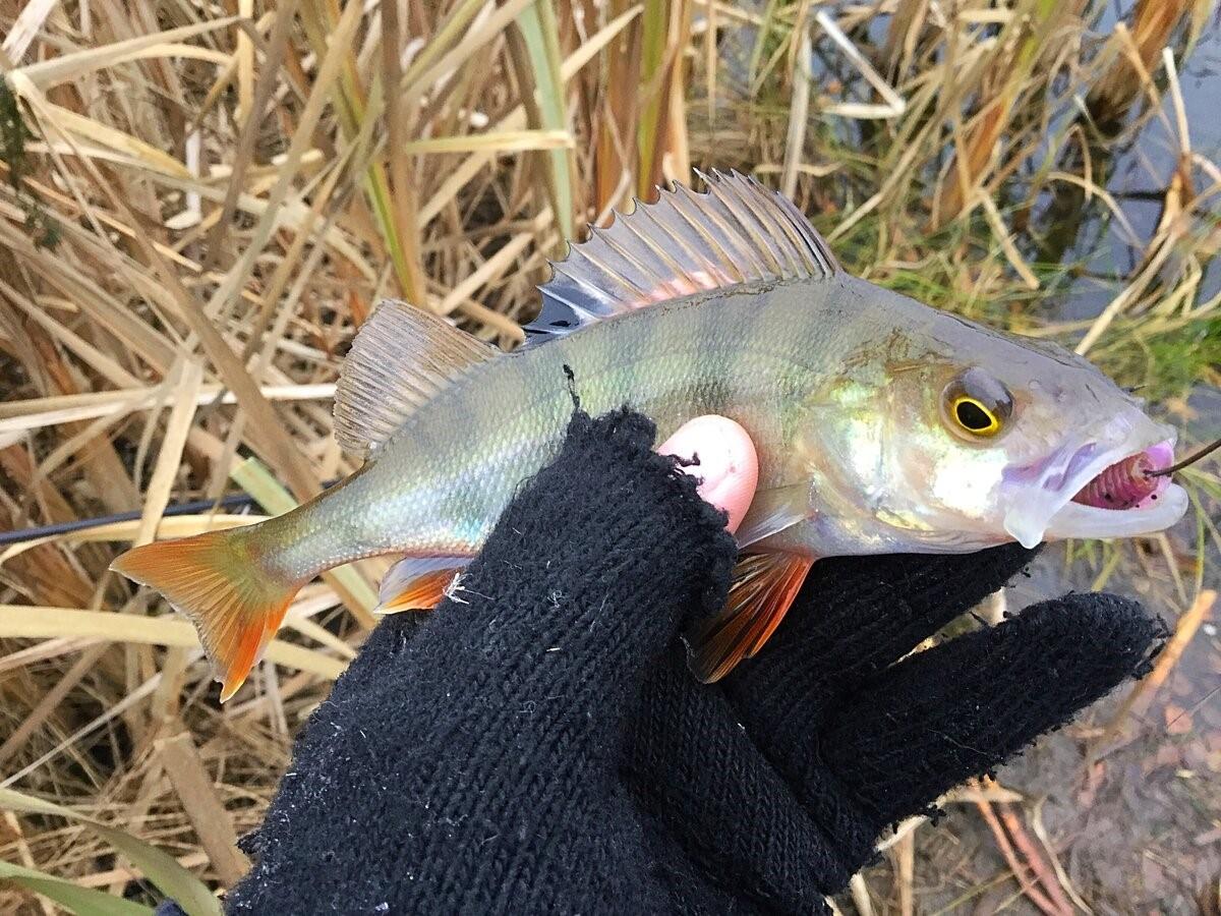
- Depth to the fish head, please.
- 8.3 in.
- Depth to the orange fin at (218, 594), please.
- 9.3 in.
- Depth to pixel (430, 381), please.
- 9.7 in.
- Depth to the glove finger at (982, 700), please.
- 9.5 in.
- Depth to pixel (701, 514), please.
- 8.3 in.
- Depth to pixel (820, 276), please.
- 9.2 in.
